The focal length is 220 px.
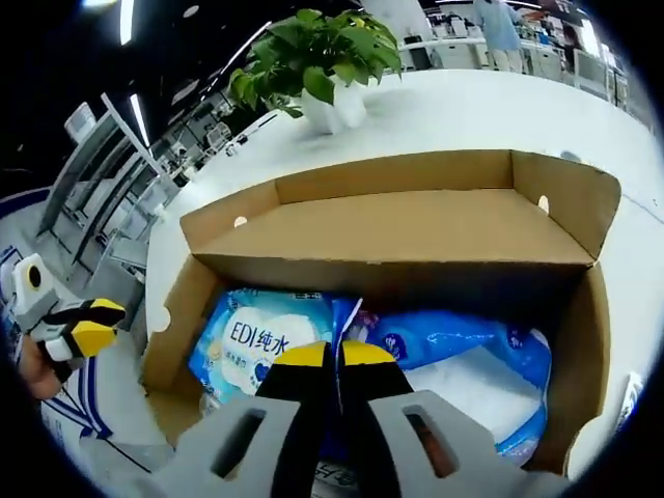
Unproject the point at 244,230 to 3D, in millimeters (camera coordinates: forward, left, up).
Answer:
(210, 91, 14)

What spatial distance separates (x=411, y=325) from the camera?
9.7 cm

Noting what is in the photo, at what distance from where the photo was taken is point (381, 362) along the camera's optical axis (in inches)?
3.29

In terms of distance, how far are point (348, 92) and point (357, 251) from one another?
0.43 m

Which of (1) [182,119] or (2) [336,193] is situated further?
(1) [182,119]

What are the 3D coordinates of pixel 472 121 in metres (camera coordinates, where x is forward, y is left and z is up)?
(0.268, -0.233, 0.206)

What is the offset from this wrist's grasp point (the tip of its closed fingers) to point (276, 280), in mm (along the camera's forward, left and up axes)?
(24, 52, 30)

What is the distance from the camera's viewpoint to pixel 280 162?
477mm

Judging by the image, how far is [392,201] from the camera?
182mm

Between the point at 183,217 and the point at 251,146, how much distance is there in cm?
70.6

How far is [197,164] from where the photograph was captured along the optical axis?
14.576 feet

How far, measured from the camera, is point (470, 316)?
90 millimetres

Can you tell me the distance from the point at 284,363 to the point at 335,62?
426 millimetres

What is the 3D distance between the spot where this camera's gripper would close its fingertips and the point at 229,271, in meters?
0.12

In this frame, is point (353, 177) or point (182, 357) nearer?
point (182, 357)

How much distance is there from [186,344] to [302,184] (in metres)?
0.23

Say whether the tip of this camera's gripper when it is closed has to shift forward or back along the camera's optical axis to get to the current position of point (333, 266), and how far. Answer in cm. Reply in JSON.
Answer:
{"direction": "back", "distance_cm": 2.0}

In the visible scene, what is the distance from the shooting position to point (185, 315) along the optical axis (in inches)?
6.72

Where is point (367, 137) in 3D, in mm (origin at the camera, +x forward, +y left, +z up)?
(367, -64, 199)

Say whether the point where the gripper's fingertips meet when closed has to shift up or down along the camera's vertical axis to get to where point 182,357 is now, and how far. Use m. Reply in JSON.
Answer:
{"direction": "down", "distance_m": 0.057}

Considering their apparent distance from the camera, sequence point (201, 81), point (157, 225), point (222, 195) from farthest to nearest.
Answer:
point (201, 81) > point (157, 225) > point (222, 195)

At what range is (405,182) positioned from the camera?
0.21 meters

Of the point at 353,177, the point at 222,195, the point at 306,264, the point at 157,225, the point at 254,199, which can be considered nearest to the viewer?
the point at 306,264

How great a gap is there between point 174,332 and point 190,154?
6.03 meters

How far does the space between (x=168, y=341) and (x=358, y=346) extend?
7.19 inches

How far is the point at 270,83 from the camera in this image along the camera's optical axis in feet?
1.04

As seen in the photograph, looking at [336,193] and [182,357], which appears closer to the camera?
[182,357]
